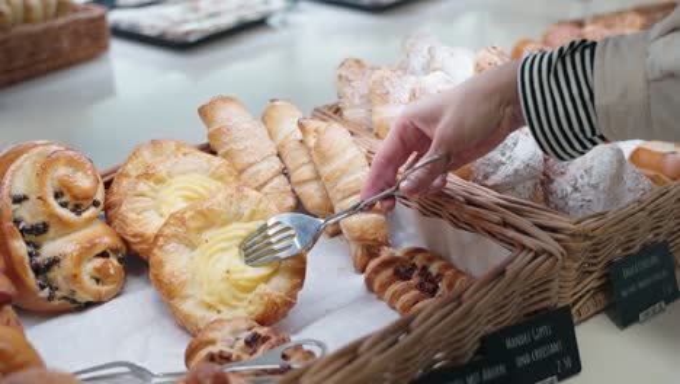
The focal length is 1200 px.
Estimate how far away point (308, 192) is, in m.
1.069
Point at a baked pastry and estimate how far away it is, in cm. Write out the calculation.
Position in the image: (220, 264)
Edge pixels: (162, 227), (291, 306)
Span in the image = √((291 - 162)² + (306 - 227)²) = 151 px
Physical span ≈ 11.9 cm
Depth = focal length × physical span / span in the image = 1200 × 11.9 / 151 = 94.6 cm
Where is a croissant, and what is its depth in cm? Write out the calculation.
Position in the image: (346, 186)
Edge pixels: (320, 121), (374, 255)
Span in the image = √((374 - 320)² + (255 - 121)²) = 144 px
Physical span ≈ 12.4 cm
Depth = focal length × physical span / span in the image = 1200 × 12.4 / 144 = 103.3 cm
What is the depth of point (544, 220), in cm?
94.3
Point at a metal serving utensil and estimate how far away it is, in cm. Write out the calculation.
Position in the image: (310, 227)
Edge pixels: (243, 256), (449, 157)
Span in the image = √((449 - 243)² + (256 - 157)²) = 229 px
Physical span ≈ 18.2 cm
Depth = focal length × physical span / span in the image = 1200 × 18.2 / 229 = 95.4 cm
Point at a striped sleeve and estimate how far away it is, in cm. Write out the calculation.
Position in the image: (561, 99)
Edge pixels: (557, 50), (565, 159)
Span in the image = √((565 - 557)² + (159 - 50)²) = 109 px
Physical span ≈ 8.2 cm
Depth = focal length × physical span / span in the image = 1200 × 8.2 / 109 = 90.3 cm
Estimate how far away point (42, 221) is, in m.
0.956
